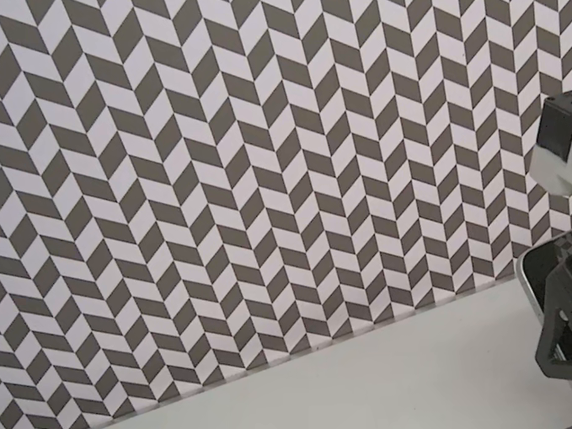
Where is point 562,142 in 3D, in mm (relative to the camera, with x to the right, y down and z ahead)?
(148, -34, 291)

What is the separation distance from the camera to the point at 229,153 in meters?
0.55

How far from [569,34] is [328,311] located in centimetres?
35.7

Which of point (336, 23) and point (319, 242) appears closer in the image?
point (336, 23)

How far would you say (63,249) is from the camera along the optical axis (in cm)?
56.6

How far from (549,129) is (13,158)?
1.439 feet

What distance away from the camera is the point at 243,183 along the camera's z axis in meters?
0.56

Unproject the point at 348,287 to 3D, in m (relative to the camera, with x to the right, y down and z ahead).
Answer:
(0.073, 0.079, 0.614)

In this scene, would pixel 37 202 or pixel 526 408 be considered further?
pixel 37 202

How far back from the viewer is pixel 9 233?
0.56m

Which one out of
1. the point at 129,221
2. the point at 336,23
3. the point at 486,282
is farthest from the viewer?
the point at 486,282

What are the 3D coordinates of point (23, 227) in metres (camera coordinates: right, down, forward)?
(-0.234, 0.017, 0.554)

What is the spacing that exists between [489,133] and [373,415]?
295 mm

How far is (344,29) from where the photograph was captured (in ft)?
1.73

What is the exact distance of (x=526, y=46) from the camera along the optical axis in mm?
549

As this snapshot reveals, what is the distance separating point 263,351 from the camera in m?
0.62

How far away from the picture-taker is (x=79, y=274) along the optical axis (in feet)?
1.89

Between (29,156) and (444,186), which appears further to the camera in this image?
(444,186)

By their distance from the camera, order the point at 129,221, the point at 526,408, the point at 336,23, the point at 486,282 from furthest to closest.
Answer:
the point at 486,282 > the point at 129,221 > the point at 336,23 > the point at 526,408

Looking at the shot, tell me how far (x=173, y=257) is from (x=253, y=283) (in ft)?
0.28

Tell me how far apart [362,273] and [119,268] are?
9.79 inches

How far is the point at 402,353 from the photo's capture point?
528 millimetres

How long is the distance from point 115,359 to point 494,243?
429 millimetres
